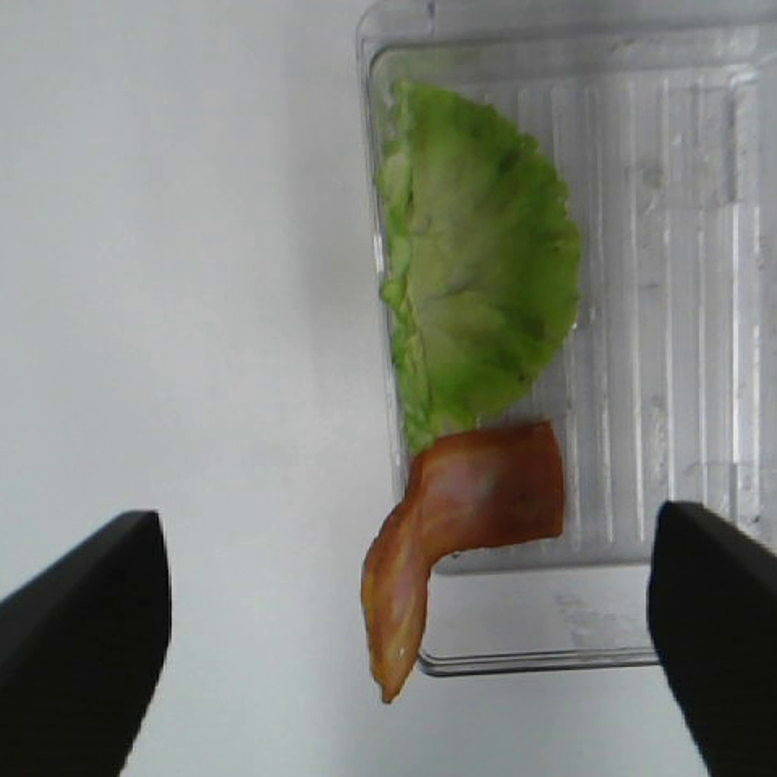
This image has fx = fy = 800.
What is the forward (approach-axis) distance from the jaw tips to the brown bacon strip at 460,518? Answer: 141 mm.
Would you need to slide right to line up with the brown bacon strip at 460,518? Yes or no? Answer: Yes.
